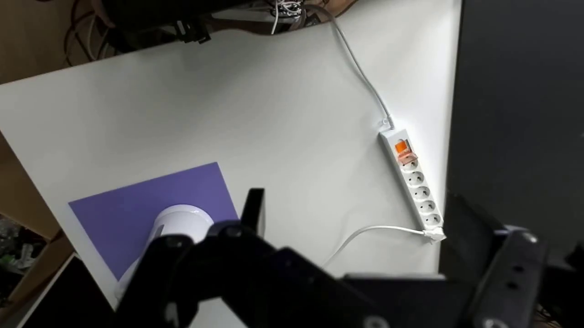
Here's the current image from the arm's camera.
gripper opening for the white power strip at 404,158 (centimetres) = 5.2
